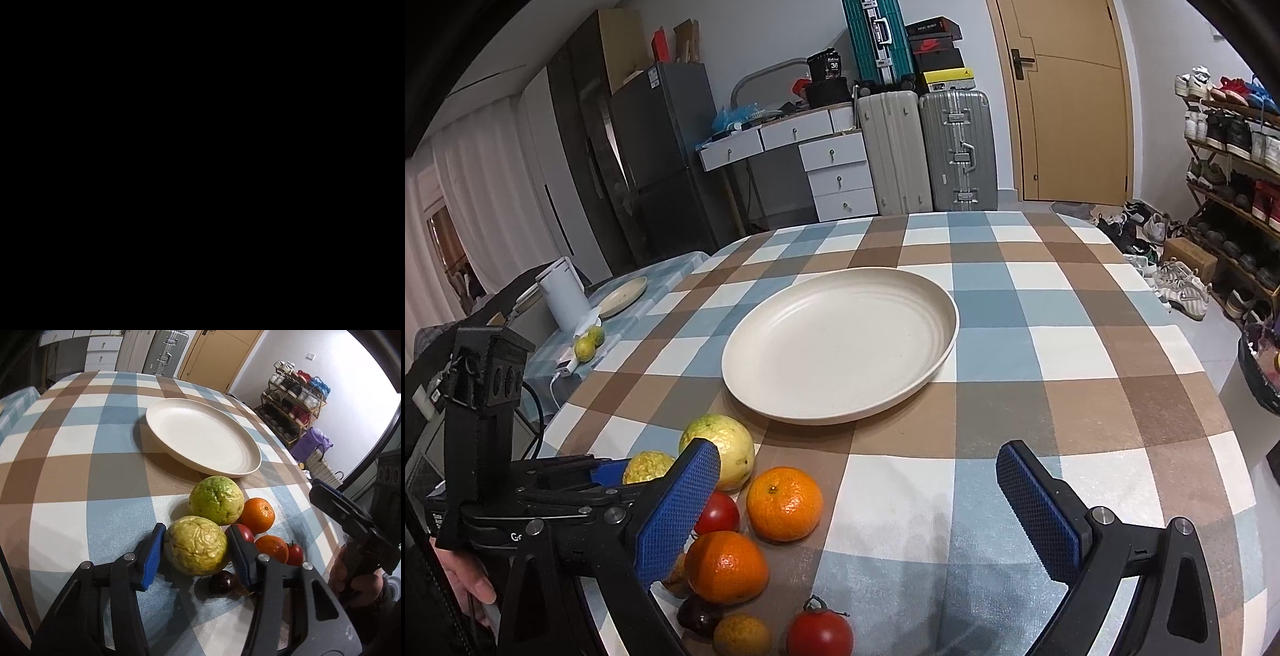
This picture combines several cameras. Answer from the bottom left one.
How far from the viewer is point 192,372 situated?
1.849 metres

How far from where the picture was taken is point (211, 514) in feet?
0.408

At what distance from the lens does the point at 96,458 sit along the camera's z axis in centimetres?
14.9

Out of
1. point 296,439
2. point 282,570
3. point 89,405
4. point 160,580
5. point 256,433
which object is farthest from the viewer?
point 296,439

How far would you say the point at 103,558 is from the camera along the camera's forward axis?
0.097m

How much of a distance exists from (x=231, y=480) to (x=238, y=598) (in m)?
0.116

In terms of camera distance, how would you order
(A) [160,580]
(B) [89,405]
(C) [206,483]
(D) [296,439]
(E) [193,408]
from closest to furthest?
1. (A) [160,580]
2. (C) [206,483]
3. (B) [89,405]
4. (E) [193,408]
5. (D) [296,439]

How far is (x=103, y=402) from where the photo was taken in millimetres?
218

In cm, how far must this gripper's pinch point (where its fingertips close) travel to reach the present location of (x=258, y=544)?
6.2

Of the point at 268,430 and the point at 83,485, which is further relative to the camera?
the point at 268,430

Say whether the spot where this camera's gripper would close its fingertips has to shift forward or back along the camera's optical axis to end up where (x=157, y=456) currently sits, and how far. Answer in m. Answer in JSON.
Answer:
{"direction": "forward", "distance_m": 0.057}

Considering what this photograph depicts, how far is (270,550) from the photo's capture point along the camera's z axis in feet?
0.405

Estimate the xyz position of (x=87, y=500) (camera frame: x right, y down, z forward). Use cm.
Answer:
(-10.3, 1.2, 11.9)

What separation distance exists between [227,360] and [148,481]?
2582mm

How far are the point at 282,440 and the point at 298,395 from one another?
1.848 feet

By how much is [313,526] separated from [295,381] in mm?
1688

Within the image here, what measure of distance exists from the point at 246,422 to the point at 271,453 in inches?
5.06

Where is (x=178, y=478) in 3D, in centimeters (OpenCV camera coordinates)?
(-2.1, -1.0, 17.9)

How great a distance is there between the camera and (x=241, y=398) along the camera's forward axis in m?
2.140

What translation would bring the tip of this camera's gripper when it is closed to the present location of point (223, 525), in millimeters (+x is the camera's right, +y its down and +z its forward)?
(24, -1, 2)

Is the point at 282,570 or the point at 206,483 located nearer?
the point at 282,570

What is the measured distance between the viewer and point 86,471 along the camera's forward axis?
0.134m

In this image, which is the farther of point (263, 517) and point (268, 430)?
point (268, 430)

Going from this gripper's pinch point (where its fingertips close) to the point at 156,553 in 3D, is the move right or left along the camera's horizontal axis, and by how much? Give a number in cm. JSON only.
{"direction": "left", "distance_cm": 2.6}

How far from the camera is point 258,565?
0.071m

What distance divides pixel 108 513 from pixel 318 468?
47.51 inches

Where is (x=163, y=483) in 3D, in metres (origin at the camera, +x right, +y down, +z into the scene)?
(-0.036, -0.004, 0.166)
